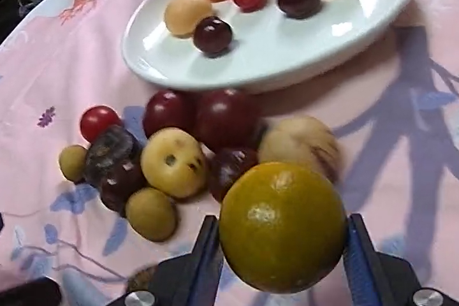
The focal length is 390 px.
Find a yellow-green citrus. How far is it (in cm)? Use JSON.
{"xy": [282, 227], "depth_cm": 10.4}
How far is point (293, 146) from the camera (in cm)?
19.2
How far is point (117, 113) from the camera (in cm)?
30.7
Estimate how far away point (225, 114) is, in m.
0.22
